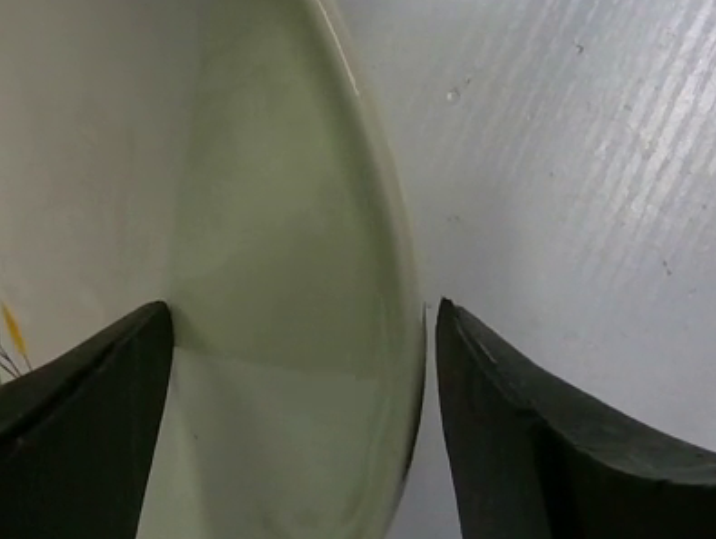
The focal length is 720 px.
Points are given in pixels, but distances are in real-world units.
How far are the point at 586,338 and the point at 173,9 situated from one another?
13.0cm

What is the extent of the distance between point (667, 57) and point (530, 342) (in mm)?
81

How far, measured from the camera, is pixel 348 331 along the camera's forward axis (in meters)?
0.129

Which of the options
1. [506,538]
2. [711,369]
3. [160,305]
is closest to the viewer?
[506,538]

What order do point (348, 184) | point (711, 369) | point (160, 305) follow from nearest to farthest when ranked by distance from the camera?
point (348, 184) < point (160, 305) < point (711, 369)

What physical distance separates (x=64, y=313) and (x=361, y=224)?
87mm

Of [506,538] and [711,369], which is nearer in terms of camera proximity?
[506,538]

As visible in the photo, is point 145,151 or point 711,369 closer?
point 145,151

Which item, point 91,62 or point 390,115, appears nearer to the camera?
point 91,62

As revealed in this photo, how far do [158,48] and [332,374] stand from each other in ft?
0.226

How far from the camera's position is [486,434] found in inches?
3.95

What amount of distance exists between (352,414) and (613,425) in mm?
57

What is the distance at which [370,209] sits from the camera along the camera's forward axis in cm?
12.0

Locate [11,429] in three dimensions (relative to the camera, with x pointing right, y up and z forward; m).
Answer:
(-0.040, -0.019, 0.082)

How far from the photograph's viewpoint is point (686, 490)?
4.5 centimetres

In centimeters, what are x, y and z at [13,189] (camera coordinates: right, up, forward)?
(-8.2, 1.9, 16.4)

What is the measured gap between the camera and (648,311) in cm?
18.6

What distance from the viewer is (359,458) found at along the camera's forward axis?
0.446 ft

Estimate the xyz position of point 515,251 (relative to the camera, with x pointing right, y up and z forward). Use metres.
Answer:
(0.042, 0.005, 0.192)

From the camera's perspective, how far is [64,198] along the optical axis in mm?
157

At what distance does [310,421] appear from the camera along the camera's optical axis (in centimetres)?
13.8

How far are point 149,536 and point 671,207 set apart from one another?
0.501ft

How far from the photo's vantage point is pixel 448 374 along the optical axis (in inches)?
5.10
